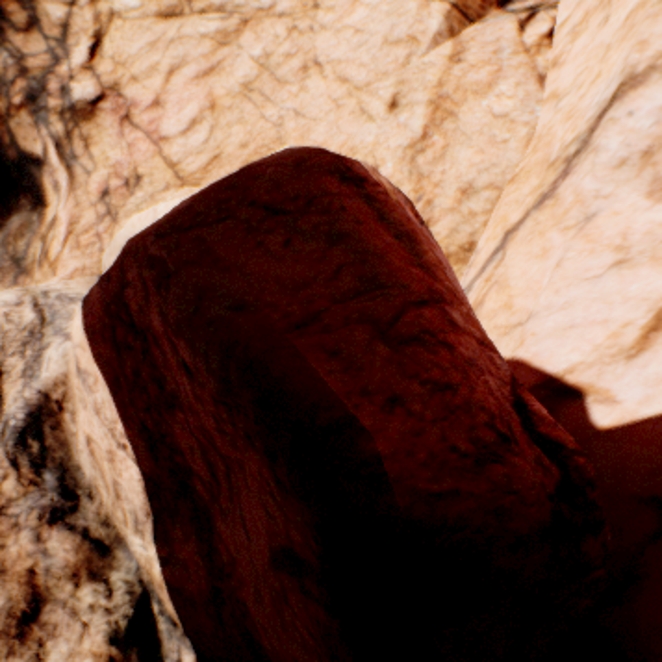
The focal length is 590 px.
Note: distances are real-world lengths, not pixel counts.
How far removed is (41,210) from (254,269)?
13.6m

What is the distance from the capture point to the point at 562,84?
33.8 feet

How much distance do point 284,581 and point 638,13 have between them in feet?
31.9

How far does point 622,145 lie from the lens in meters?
8.04

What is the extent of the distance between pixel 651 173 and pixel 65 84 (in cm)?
1217

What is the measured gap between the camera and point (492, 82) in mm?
11044

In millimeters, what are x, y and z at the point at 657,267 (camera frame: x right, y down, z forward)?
(3287, -599, 5985)

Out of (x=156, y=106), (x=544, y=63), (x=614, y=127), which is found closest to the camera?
(x=614, y=127)

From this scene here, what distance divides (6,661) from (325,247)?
3953 mm

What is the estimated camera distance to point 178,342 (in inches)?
113

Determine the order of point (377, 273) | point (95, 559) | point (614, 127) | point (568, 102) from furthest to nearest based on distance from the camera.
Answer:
point (568, 102) > point (614, 127) > point (95, 559) > point (377, 273)

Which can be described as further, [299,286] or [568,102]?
[568,102]

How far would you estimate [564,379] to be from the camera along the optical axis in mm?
5546

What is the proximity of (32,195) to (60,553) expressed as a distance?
11.9 meters

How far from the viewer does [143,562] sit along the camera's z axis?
15.5 ft

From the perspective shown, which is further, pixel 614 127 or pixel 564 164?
pixel 564 164

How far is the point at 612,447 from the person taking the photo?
4539mm

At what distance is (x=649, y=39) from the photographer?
8654mm

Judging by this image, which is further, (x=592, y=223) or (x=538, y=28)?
(x=538, y=28)

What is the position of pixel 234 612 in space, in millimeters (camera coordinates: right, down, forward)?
(-579, 1687, 3342)

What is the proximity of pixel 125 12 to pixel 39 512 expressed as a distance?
13.4 meters

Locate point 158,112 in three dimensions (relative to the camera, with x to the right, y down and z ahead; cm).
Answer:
(-347, -429, 1332)

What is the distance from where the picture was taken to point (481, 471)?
2339mm
